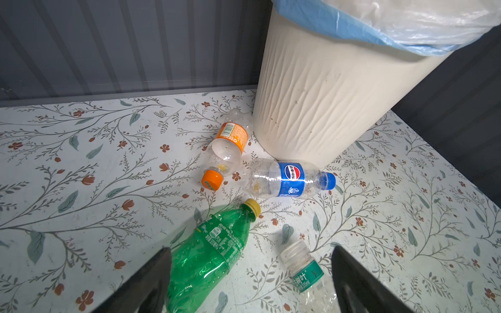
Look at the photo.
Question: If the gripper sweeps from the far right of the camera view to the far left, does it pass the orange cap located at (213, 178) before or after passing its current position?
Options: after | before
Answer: after

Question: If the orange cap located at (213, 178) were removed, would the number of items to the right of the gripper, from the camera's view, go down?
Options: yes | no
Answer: no

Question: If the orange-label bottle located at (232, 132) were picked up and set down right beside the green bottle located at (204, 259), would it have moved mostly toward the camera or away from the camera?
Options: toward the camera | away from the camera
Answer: toward the camera

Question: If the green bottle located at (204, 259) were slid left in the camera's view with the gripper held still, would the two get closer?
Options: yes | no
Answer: no

